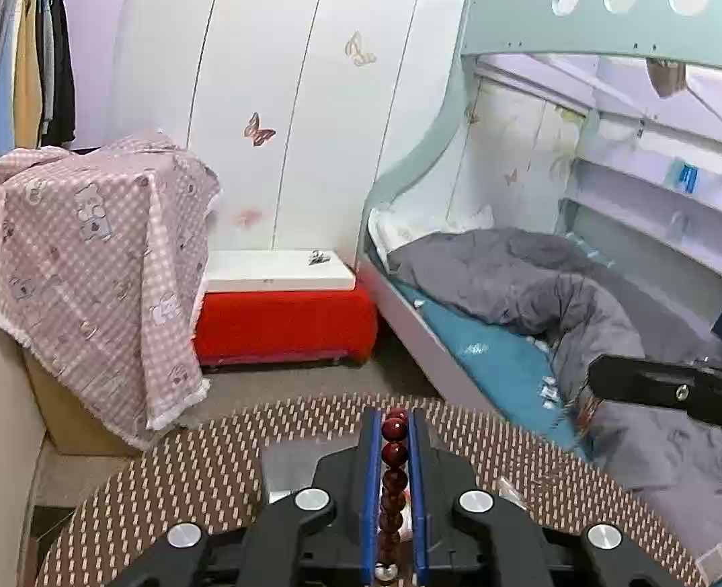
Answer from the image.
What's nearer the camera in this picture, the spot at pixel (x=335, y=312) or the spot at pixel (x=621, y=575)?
The spot at pixel (x=621, y=575)
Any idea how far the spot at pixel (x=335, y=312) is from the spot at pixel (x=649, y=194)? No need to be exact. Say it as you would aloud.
One hundred fifty-three centimetres
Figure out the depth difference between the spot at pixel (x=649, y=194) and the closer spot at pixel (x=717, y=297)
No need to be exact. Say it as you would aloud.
Thirty-three centimetres
